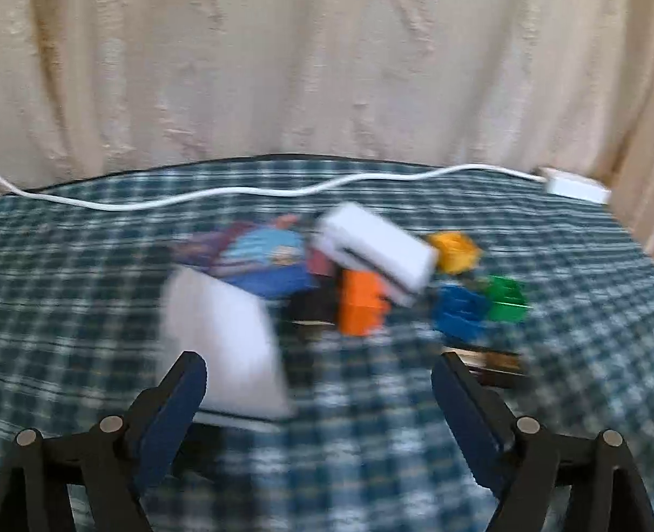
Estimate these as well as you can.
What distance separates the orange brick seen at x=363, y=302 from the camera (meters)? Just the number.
0.204
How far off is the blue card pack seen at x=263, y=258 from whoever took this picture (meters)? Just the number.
0.210
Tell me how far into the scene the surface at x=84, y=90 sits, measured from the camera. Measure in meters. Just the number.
0.268
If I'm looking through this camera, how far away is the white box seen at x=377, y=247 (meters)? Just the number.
0.234
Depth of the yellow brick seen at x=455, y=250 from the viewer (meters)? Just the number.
0.268
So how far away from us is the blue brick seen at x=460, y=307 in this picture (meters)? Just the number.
0.222
